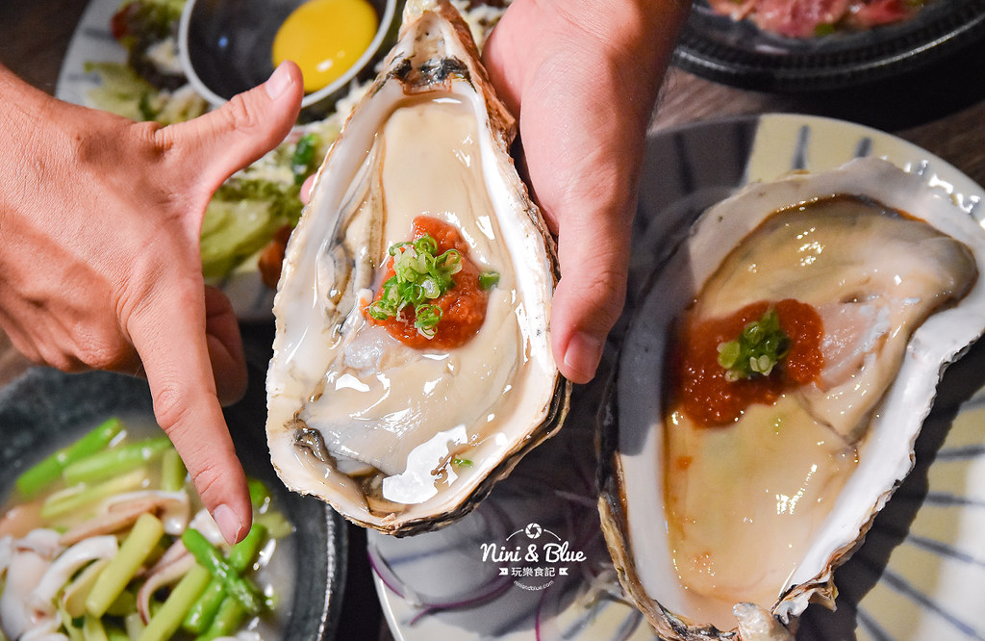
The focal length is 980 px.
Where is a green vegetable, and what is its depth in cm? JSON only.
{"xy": [115, 461], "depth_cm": 36.3}
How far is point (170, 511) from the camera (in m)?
0.354
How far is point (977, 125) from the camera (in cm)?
32.3
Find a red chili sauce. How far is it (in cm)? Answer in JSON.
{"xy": [741, 394], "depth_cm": 29.4}
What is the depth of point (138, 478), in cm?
36.4
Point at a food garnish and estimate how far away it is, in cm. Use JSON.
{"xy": [416, 282], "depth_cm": 27.9}
